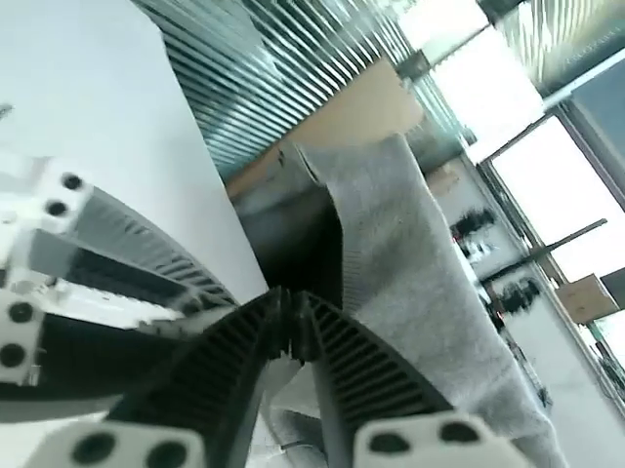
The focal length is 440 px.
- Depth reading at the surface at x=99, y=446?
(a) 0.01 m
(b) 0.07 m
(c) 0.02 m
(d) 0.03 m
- b
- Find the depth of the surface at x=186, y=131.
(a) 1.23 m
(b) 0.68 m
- b
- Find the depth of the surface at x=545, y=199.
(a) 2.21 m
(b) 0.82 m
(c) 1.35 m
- a
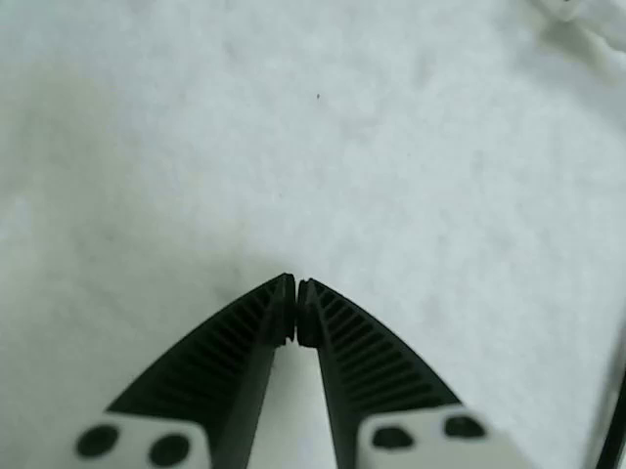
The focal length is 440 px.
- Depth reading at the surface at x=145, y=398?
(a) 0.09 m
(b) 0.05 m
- a
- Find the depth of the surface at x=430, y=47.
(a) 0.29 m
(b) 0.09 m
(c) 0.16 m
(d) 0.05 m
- c
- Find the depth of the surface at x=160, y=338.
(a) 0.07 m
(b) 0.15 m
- b
